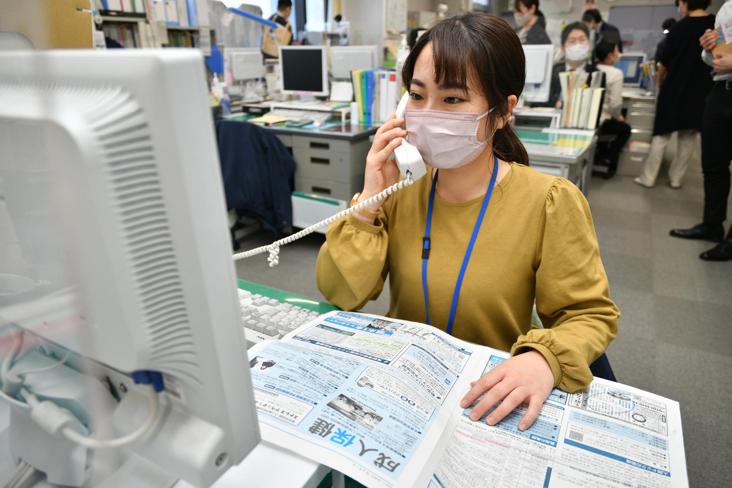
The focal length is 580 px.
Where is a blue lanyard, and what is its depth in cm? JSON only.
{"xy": [467, 252], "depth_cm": 102.0}
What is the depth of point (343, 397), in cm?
74.2
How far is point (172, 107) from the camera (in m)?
0.472
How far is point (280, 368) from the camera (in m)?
0.798
